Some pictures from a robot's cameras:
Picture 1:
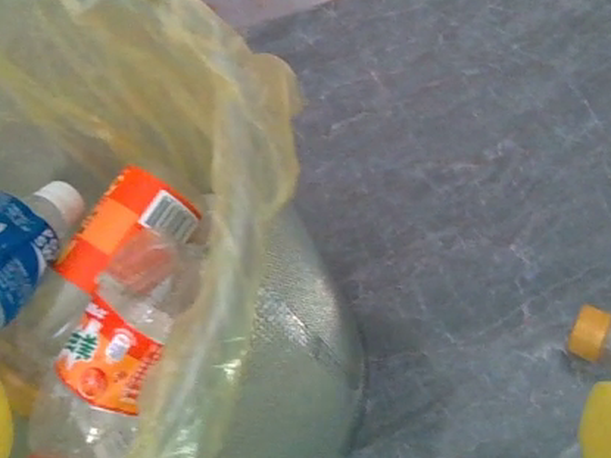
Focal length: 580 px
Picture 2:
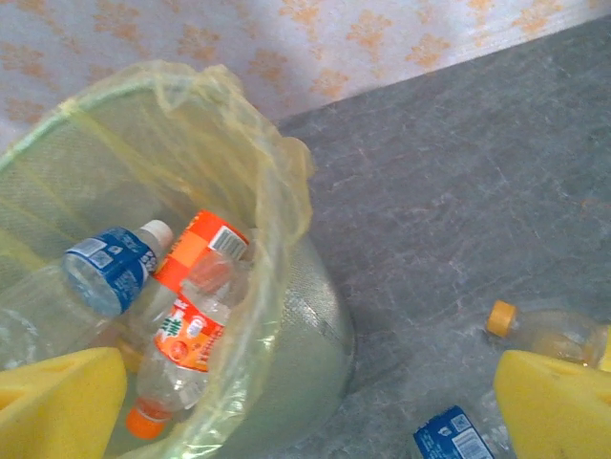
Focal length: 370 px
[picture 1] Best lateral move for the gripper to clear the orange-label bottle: right.
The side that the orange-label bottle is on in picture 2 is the left.
